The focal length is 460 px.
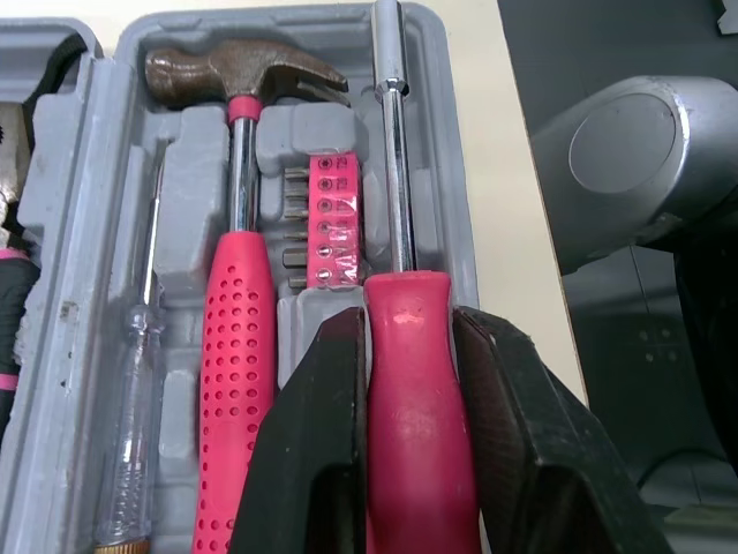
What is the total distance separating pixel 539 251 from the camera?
0.155m

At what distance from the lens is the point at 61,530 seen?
0.111m

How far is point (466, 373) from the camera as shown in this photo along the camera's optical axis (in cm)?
8.4

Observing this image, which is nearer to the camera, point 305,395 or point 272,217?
point 305,395

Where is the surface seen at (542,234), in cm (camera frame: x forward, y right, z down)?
(15.7, 5.9, -1.5)

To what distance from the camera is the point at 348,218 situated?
14.1cm

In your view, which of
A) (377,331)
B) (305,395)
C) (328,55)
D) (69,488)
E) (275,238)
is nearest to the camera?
(305,395)

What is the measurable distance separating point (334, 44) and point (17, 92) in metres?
0.121

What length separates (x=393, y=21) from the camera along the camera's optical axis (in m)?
0.127

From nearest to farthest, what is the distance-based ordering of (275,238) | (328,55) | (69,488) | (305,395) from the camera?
(305,395), (69,488), (275,238), (328,55)

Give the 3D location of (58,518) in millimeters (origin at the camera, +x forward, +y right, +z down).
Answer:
(112, -78, 60)

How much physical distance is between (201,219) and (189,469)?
74mm

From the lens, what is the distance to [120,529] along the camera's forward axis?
11.7 centimetres

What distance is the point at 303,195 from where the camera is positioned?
0.149m

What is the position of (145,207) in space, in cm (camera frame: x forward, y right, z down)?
(14.7, -7.4, -2.3)

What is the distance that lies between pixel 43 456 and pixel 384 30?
0.147 meters

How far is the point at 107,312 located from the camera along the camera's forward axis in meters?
0.131

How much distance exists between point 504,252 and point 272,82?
0.335 feet

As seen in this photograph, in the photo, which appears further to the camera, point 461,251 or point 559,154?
point 559,154

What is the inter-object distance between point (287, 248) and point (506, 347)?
0.281ft

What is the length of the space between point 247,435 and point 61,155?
0.371ft

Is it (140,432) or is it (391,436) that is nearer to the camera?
(391,436)

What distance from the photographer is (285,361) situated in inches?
5.14
